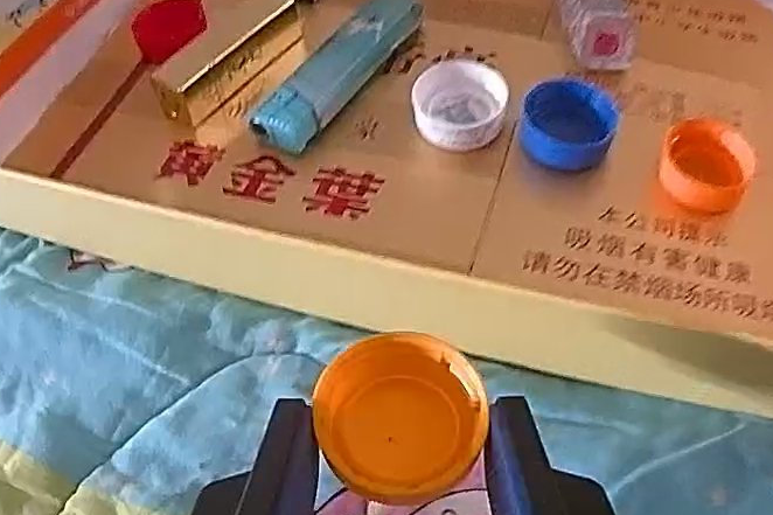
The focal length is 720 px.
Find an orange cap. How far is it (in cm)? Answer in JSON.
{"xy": [401, 417], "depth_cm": 11.9}
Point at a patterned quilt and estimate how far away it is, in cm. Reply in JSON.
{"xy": [39, 388], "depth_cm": 17.7}
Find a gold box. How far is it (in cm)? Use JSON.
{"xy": [225, 63], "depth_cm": 24.3}
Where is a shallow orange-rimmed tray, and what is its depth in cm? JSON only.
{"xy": [412, 283], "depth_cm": 16.2}
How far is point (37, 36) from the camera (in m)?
0.25
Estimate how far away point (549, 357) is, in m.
0.17
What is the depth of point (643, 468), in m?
0.16
